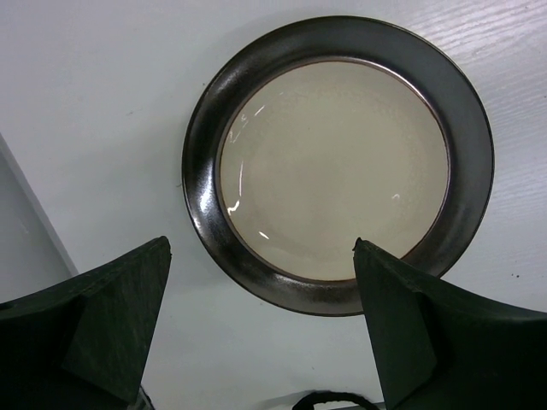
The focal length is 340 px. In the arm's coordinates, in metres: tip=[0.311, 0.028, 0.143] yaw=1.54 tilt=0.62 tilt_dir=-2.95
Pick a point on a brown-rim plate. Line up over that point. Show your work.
Brown-rim plate: at (338, 162)
Going straight down, the gripper lands at: (292, 185)
Gap right in the picture: about 0.036 m
Gap up in the picture: about 0.020 m
Picture right, in the arm's axes = (cos(yaw), sin(yaw)) = (cos(1.54), sin(1.54)) = (0.031, 1.000)
Picture up, in the arm's axes = (-sin(yaw), cos(yaw)) = (-1.000, 0.031)
Move = gap right * picture right + gap up * picture up = 0.036 * (0.031, 1.000) + 0.020 * (-1.000, 0.031) = (-0.019, 0.037) m
New position = tip + move = (0.311, 0.028) + (-0.019, 0.037) = (0.292, 0.065) m
Length of the move = sqrt((-0.019)^2 + 0.037^2) = 0.042 m
Lined up already (within 0.02 m)? 0.042 >= 0.02, so no
